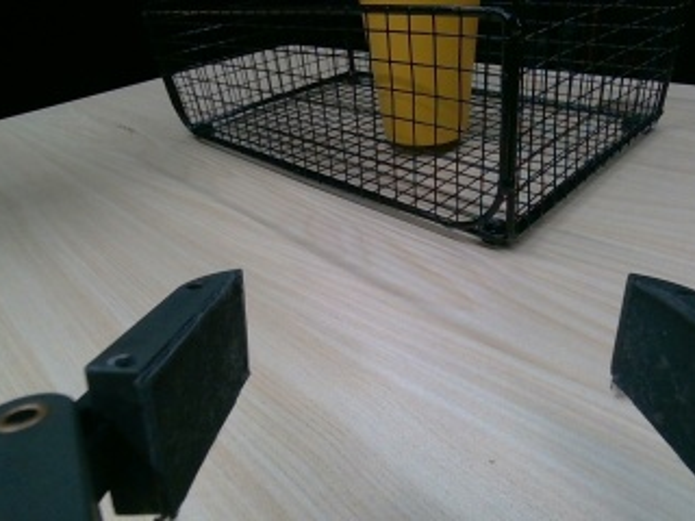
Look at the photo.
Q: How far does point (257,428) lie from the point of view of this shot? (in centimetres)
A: Roughly 16.2cm.
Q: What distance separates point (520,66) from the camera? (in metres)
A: Roughly 0.174m.
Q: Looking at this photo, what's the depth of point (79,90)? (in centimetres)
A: Roughly 88.6cm.
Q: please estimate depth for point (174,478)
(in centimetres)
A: Roughly 6.8cm.
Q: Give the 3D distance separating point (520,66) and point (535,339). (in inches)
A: Roughly 4.1in.
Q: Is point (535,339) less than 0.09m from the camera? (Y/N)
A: N.
